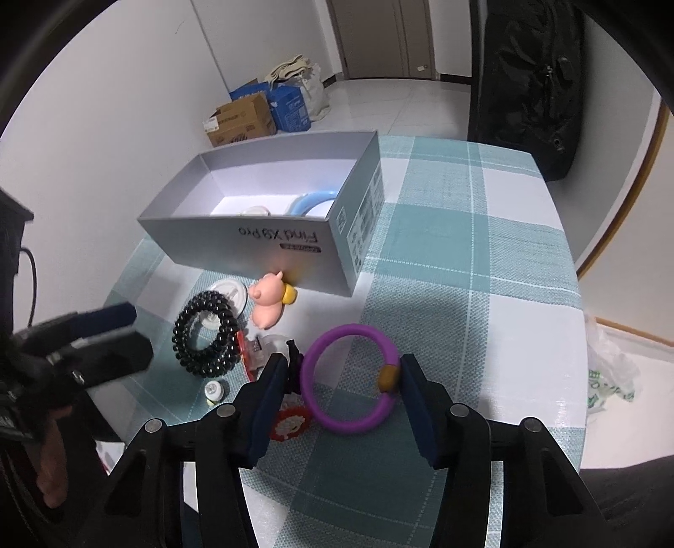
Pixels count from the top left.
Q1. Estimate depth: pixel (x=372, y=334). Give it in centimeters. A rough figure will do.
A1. ~13cm

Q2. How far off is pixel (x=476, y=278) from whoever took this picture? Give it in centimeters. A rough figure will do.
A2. ~15cm

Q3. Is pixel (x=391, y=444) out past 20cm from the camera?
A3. nope

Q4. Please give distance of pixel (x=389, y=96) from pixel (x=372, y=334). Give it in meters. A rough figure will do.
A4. ~1.93m

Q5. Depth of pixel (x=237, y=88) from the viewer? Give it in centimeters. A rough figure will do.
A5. ~97cm

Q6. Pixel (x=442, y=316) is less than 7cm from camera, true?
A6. nope

